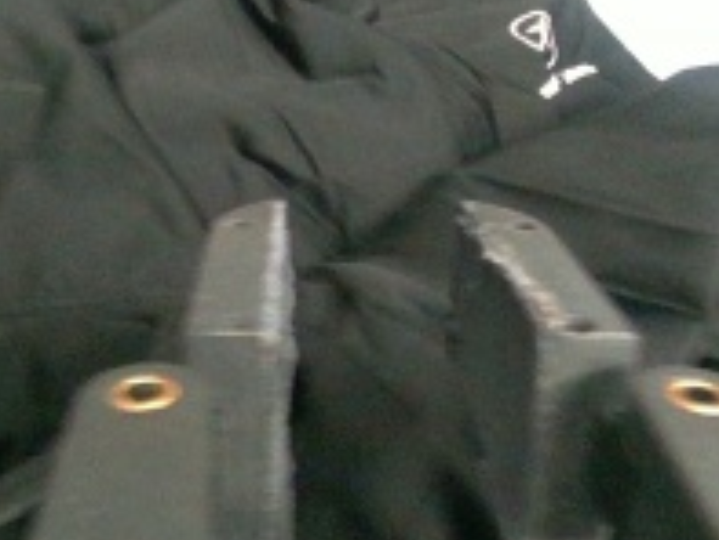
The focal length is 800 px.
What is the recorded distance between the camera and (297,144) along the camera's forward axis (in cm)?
22.2

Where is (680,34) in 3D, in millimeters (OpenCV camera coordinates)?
(140, -103, 350)

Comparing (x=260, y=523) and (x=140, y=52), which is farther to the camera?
(x=140, y=52)

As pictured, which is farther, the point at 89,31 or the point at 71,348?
the point at 89,31

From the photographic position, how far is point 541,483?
0.262 feet

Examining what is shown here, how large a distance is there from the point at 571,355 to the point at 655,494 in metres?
0.015

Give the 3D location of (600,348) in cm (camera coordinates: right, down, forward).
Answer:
(2.2, 0.7, 7.6)

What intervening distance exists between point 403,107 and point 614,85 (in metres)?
0.099

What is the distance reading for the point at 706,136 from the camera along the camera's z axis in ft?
0.776

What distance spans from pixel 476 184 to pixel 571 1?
0.446ft

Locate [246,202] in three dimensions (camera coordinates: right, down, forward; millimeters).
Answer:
(-30, -18, 206)

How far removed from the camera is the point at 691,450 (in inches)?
2.50

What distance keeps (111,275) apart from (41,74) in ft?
0.205

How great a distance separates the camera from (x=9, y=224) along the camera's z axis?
0.176m

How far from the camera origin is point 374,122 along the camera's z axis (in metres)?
0.239

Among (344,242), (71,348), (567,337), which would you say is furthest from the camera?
(344,242)

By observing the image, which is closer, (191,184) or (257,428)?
(257,428)

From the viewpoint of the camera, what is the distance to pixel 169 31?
0.224m

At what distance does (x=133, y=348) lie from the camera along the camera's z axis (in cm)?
16.9

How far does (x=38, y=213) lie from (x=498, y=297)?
130mm

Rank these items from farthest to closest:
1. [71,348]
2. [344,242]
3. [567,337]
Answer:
[344,242]
[71,348]
[567,337]

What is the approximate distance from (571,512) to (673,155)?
0.177 metres

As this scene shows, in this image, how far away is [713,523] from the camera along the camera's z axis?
0.056m
